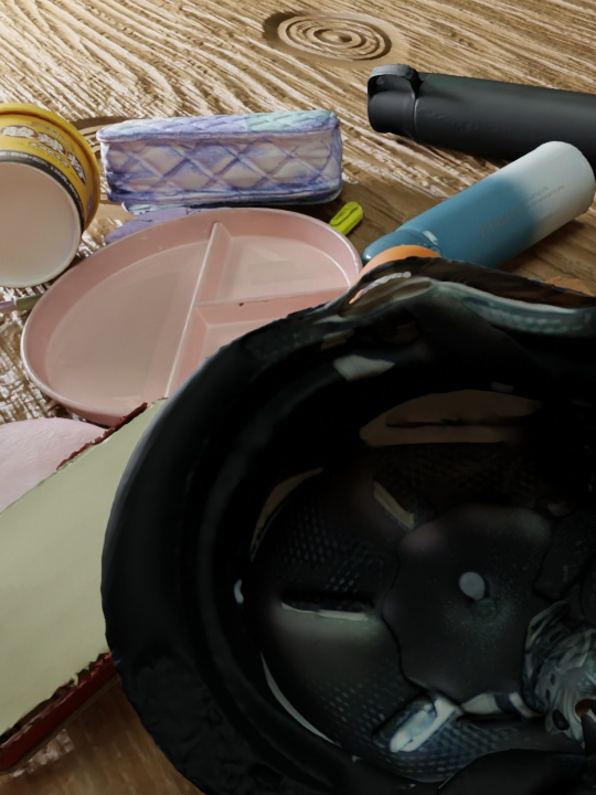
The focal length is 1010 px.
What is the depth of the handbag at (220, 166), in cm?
83.6
